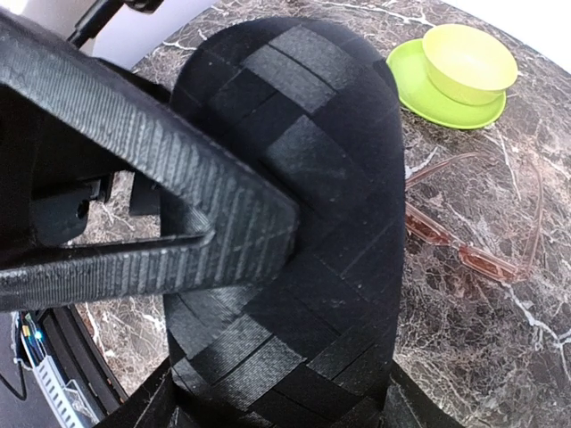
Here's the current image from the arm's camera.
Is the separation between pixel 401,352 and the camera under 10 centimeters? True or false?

False.

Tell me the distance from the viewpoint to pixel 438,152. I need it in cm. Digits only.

28.4

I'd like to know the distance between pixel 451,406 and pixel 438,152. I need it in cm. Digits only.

24.5

